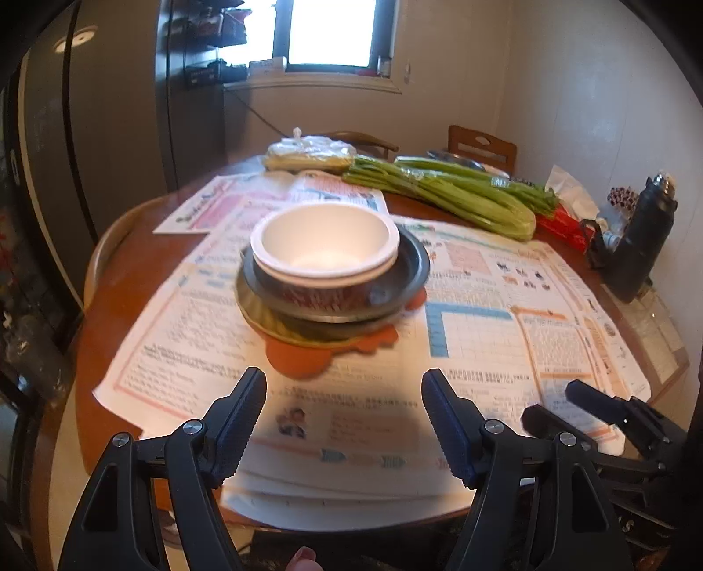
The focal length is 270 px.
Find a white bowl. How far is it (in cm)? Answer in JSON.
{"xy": [318, 240], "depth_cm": 23.5}
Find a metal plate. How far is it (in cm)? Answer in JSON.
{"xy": [391, 290], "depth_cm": 18.6}
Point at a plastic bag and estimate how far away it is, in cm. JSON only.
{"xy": [298, 153], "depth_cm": 52.6}
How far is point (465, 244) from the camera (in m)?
0.378
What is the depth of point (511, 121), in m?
1.050
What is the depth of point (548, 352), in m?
0.235
